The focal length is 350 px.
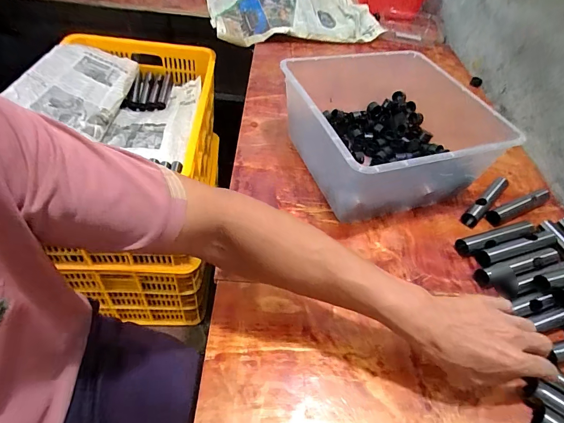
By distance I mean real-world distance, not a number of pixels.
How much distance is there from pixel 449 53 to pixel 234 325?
1.003 m

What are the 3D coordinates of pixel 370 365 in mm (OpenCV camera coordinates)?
(105, 183, 418)

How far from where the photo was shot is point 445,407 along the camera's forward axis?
395 millimetres

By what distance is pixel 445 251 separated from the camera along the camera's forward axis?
0.544 metres

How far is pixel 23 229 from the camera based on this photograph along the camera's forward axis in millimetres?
229

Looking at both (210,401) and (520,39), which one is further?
(520,39)

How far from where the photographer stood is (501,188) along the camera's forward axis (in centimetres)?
64.3

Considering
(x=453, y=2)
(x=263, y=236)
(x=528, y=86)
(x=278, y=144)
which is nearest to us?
(x=263, y=236)

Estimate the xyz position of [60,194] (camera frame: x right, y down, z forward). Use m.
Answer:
(-0.147, -0.011, 0.234)

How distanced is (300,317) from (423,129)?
451mm

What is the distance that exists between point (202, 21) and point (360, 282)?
1009 millimetres

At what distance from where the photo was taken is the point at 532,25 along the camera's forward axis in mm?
742

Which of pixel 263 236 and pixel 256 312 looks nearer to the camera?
pixel 263 236

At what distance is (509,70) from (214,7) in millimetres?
886

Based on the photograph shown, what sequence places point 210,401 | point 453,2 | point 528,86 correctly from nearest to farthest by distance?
point 210,401 < point 528,86 < point 453,2

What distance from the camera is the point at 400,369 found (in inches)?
16.54

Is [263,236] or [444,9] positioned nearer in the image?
[263,236]

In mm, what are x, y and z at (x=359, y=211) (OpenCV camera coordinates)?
(119, 0, 539)

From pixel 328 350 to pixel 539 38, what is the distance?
76.9 centimetres

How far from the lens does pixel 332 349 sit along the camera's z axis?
0.427m

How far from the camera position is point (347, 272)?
1.137ft

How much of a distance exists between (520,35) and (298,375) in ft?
2.801

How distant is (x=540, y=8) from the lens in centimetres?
72.8
